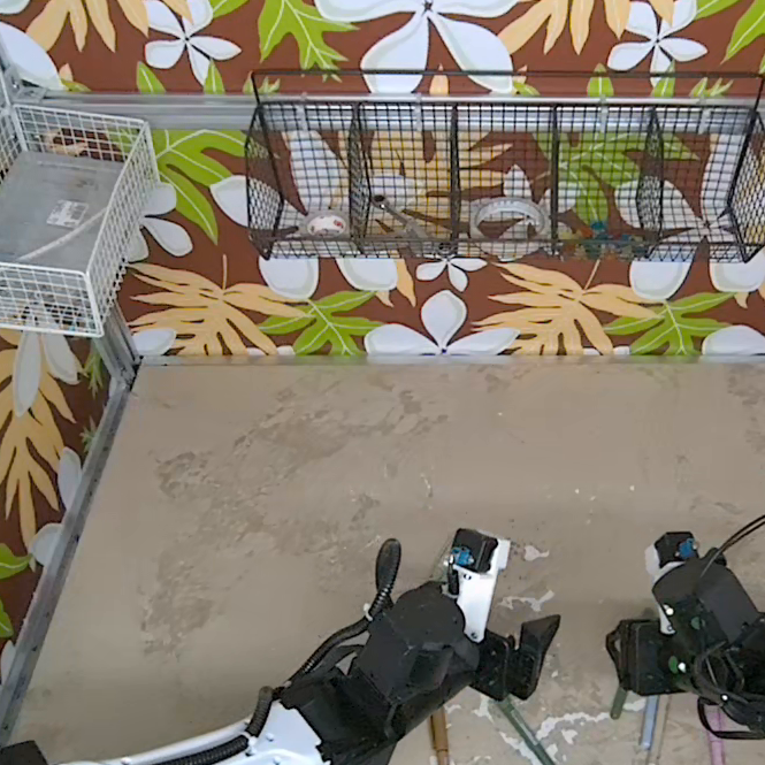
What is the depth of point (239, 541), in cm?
103.8
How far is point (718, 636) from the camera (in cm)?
66.4
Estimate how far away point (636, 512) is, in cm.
107.0
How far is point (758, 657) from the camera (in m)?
0.660
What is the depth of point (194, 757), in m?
0.521
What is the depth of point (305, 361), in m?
1.267
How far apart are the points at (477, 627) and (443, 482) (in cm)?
37.8
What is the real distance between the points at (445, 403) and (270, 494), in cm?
26.9
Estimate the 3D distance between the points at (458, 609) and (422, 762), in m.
0.300
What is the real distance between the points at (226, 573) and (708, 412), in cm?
67.1
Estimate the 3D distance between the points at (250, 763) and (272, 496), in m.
0.570
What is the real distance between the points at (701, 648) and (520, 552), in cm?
38.9
